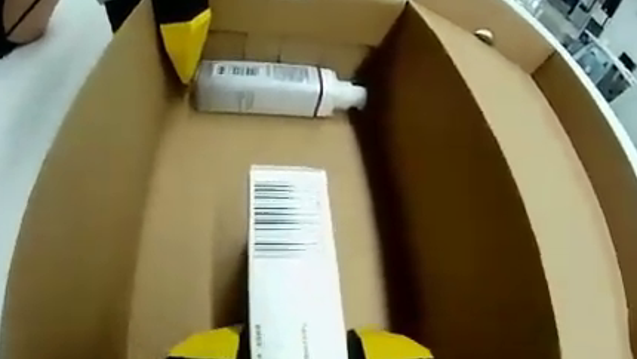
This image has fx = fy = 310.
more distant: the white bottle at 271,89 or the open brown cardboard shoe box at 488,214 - the white bottle
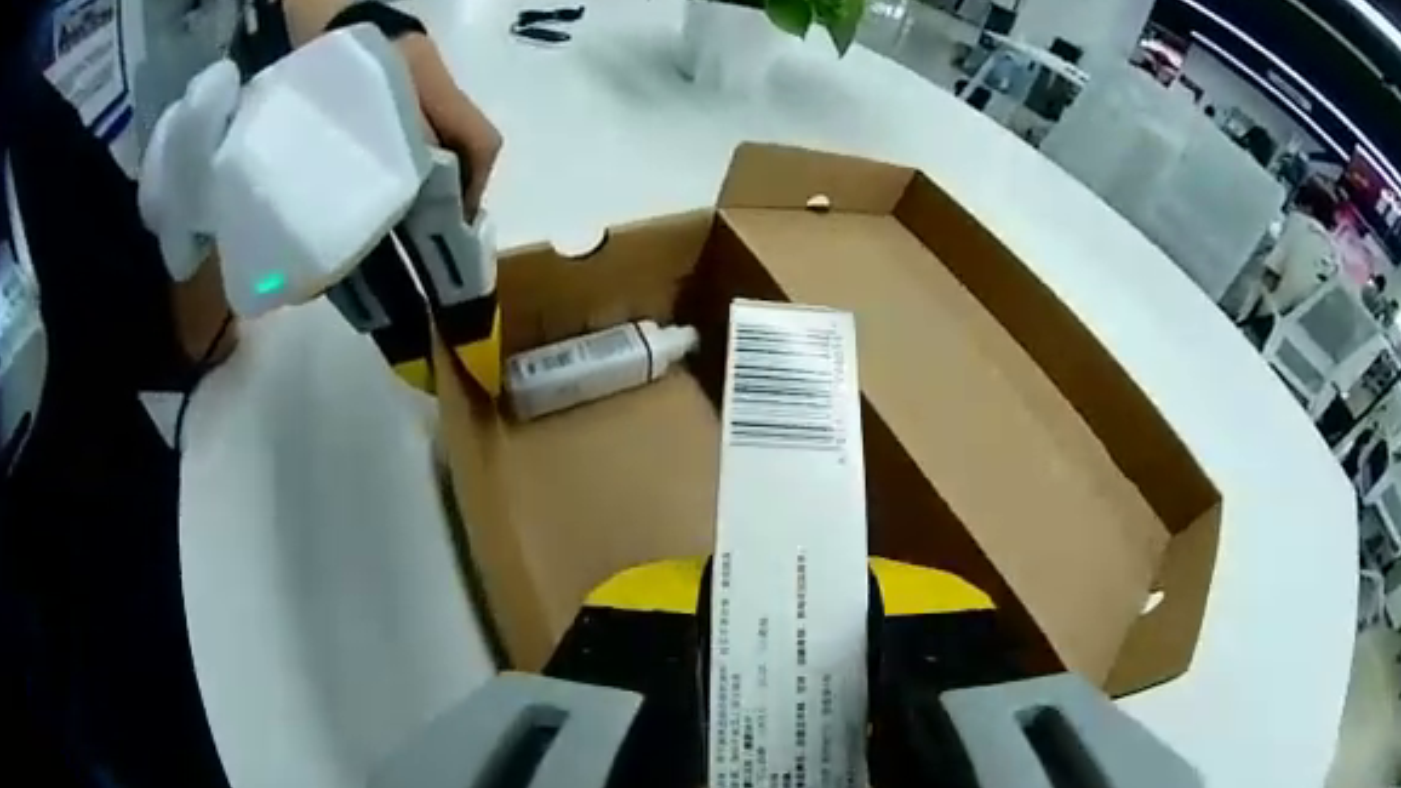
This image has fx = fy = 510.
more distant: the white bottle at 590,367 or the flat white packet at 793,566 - the white bottle
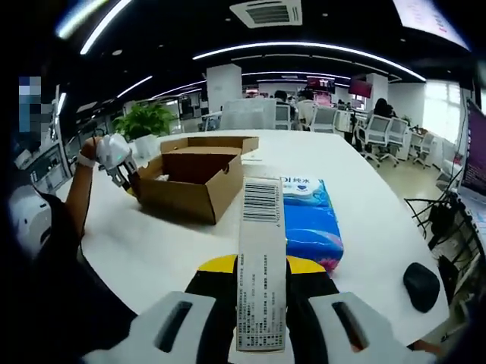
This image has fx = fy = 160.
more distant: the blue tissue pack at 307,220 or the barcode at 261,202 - the blue tissue pack
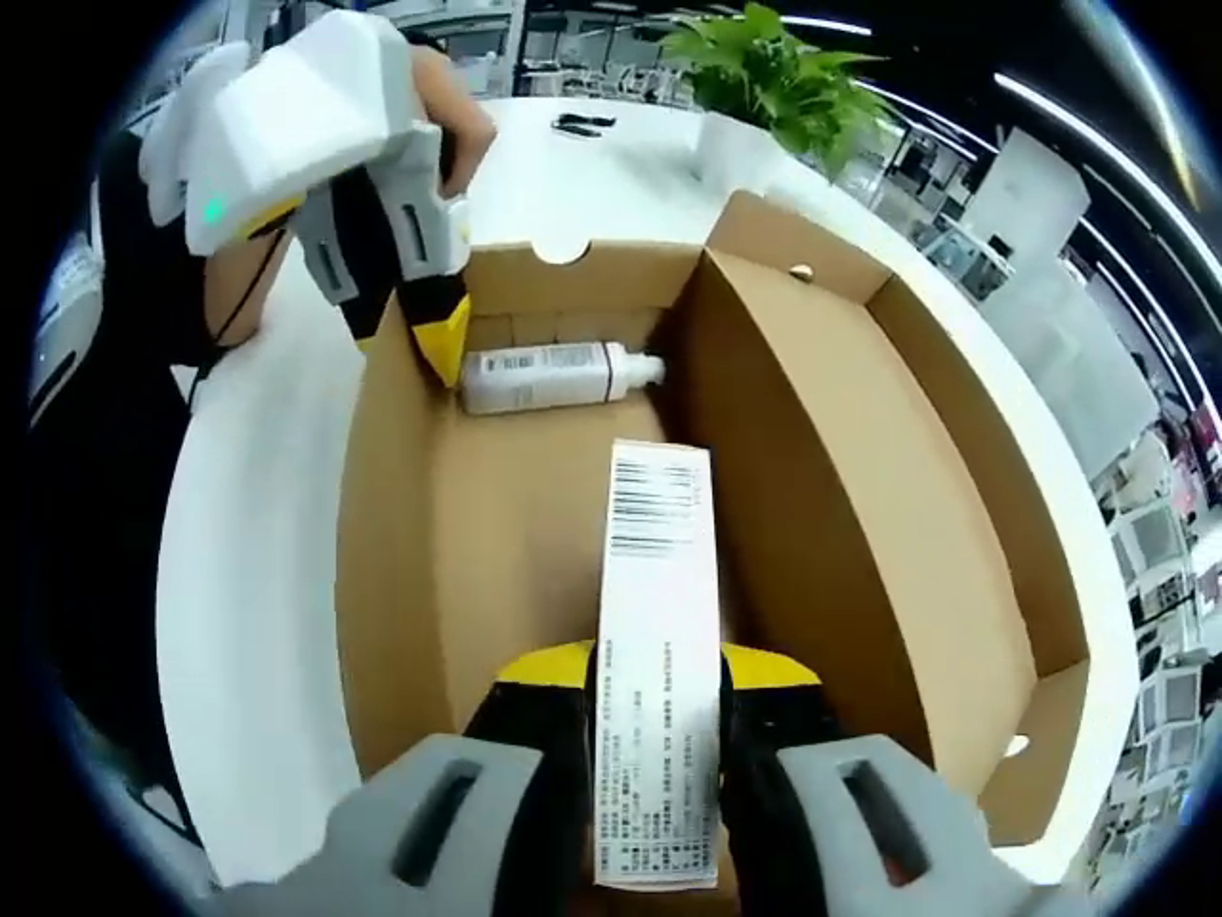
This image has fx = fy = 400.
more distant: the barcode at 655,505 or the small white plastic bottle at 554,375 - the small white plastic bottle
